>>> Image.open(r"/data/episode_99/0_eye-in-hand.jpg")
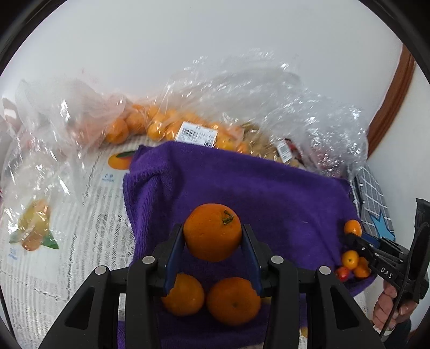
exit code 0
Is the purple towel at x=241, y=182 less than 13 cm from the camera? no
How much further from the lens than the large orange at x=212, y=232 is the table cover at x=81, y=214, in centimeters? Estimated 3.2 cm.
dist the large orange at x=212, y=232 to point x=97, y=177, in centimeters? Approximately 16.4 cm.
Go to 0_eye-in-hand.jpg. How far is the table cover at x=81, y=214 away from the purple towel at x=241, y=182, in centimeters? About 20.6 cm apart.
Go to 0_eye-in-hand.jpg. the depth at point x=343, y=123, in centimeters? Somewhere near 23.4 cm.
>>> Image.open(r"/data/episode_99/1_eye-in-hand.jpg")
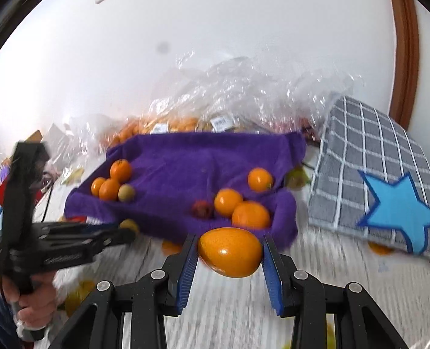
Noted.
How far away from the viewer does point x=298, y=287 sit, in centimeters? Its depth is about 6.3 cm.
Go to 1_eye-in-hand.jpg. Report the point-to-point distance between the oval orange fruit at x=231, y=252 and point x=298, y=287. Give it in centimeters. Looks like 4.4 cm.
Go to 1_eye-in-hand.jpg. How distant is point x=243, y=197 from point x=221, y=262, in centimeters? Estimated: 12.7 cm.
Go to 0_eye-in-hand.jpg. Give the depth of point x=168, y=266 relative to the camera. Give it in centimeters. It's 7.4 cm away.
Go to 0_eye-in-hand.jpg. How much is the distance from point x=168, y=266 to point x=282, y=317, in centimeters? roughly 5.8 cm
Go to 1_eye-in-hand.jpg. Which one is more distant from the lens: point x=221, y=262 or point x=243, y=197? Point x=243, y=197 is further.
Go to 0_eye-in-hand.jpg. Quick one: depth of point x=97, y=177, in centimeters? I'd estimate 17.0 cm.
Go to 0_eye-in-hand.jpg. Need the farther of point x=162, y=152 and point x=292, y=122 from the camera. Probably point x=292, y=122.
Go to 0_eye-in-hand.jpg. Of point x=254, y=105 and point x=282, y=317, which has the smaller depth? Point x=282, y=317 is closer to the camera.
